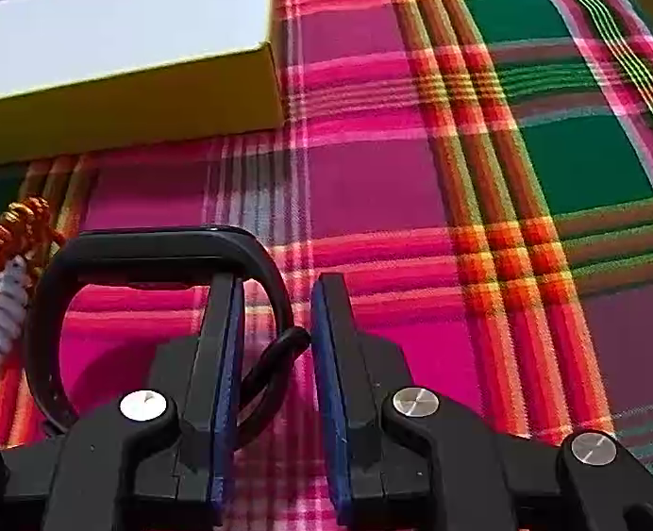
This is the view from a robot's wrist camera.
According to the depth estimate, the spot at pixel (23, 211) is 14 centimeters from the camera.
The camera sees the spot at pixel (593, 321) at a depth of 14 centimeters.
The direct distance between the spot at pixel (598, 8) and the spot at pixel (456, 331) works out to 16 centimeters.
